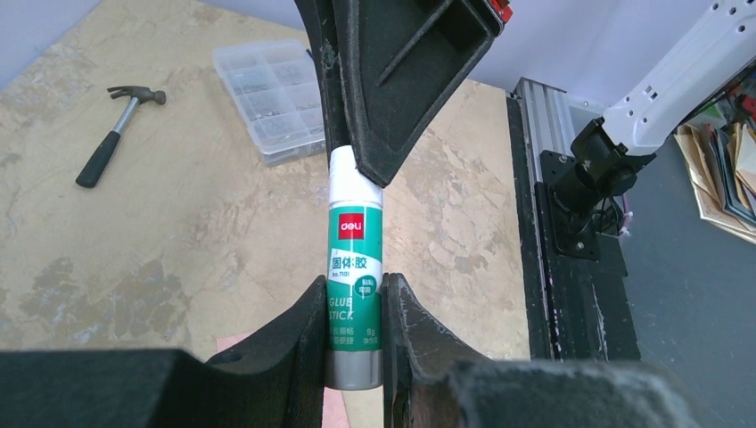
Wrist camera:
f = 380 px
Question: The glue stick — how wide is it in reality?
Answer: 18 millimetres

Question: For this photo, is the glue stick or the hammer closer to the camera?
Answer: the glue stick

Question: Length of the glue stick (longest side)?
Answer: 74 millimetres

